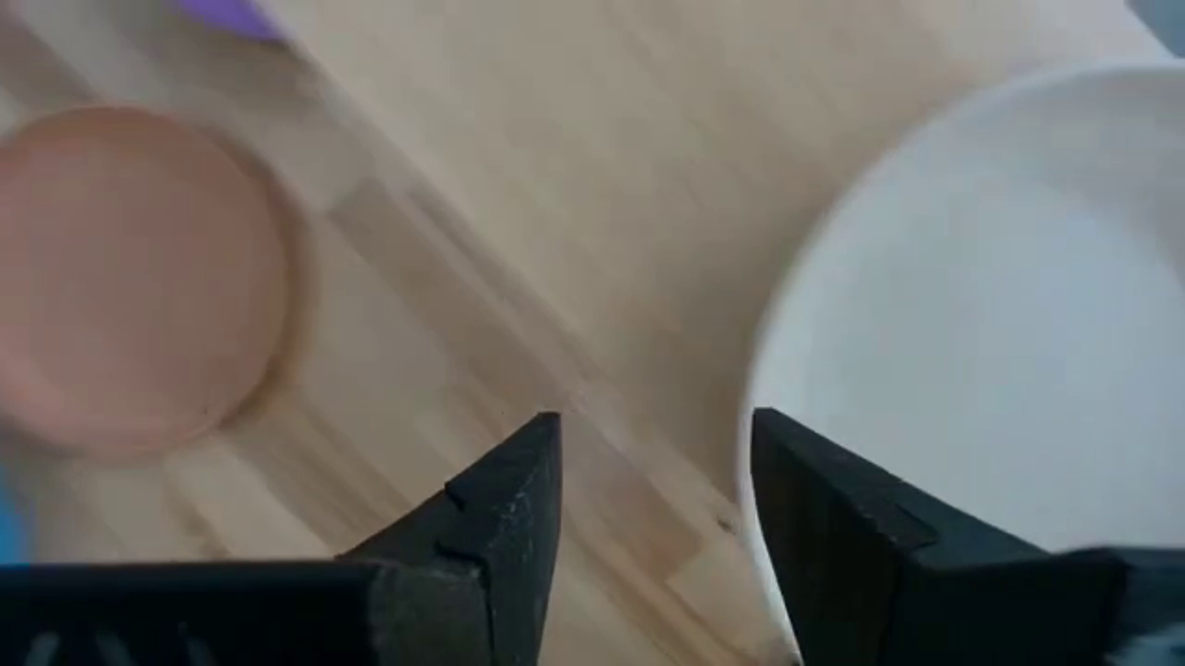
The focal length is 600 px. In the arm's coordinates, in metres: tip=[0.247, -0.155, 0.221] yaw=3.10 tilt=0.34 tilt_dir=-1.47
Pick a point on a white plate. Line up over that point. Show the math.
White plate: pixel (972, 345)
Spot straight below the gripper: (649, 385)
Error right in the image: about 0.102 m
Error up in the image: about 0.013 m
Image right, in the arm's axes = (cos(yaw), sin(yaw)) = (cos(3.10), sin(3.10)) = (-0.999, 0.042)
Image up, in the arm's axes = (-sin(yaw), cos(yaw)) = (-0.042, -0.999)
Move = error right * image right + error up * image up = 0.102 * (-0.999, 0.042) + 0.013 * (-0.042, -0.999) = (-0.102, -0.009) m
New position = tip + move = (0.247, -0.155) + (-0.102, -0.009) = (0.145, -0.164) m
Distance to move = sqrt((-0.102)^2 + (-0.009)^2) = 0.102 m
Lined up already (within 0.02 m)? 0.102 >= 0.02, so no
